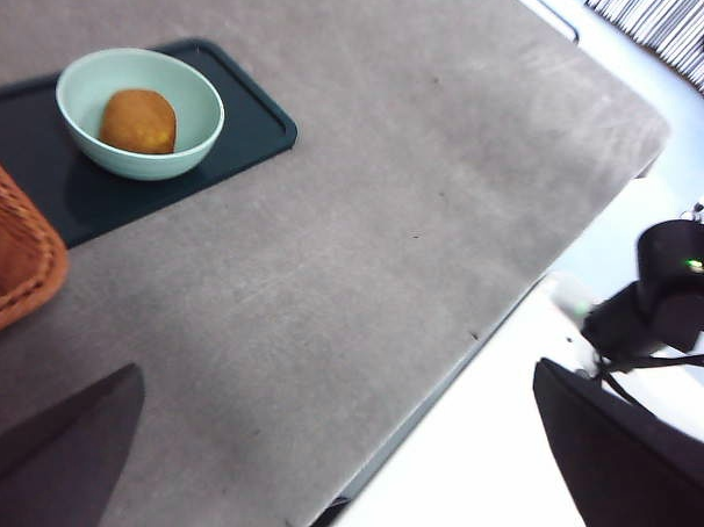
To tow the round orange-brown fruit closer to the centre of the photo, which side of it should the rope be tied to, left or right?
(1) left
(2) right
2

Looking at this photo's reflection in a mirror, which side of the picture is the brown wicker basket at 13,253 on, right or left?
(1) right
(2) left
1

